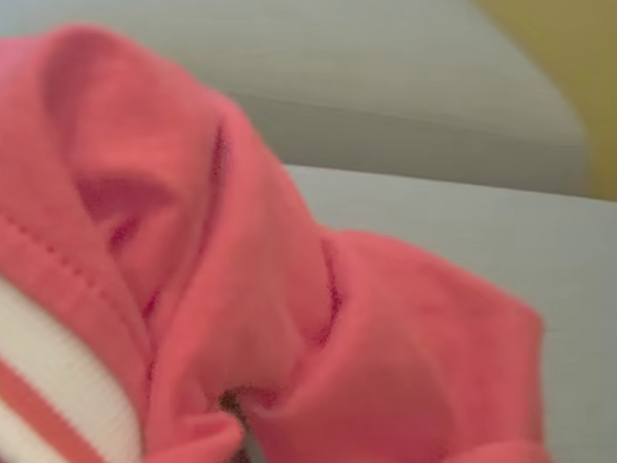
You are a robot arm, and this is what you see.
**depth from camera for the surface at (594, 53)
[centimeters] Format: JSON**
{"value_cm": 78.8}

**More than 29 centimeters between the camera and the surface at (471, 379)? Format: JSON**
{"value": false}

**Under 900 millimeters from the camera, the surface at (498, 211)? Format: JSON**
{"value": true}

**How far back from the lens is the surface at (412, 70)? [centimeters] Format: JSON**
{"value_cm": 62.9}

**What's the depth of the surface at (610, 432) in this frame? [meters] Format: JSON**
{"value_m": 0.276}

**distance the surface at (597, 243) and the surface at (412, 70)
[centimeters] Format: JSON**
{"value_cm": 26.8}

